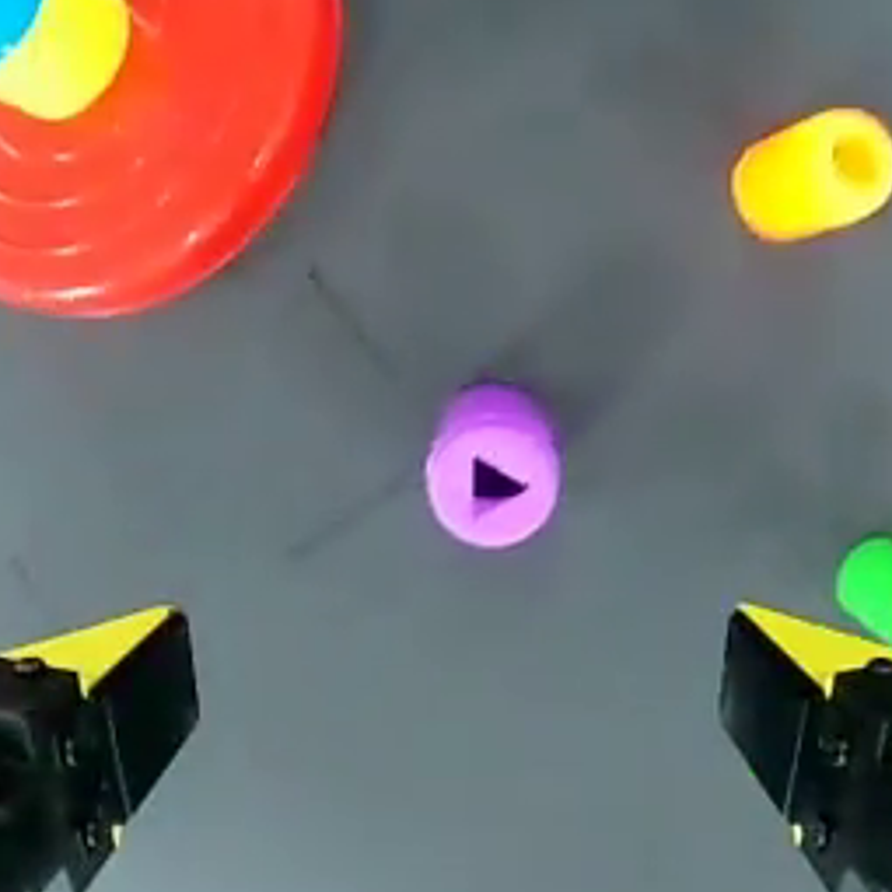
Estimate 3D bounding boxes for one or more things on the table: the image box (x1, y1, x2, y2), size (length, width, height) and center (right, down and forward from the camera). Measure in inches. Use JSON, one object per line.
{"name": "purple cylinder", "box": [423, 385, 560, 549], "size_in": [1.3, 1.2, 2.1], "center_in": [0.5, 0.1, 7.8]}

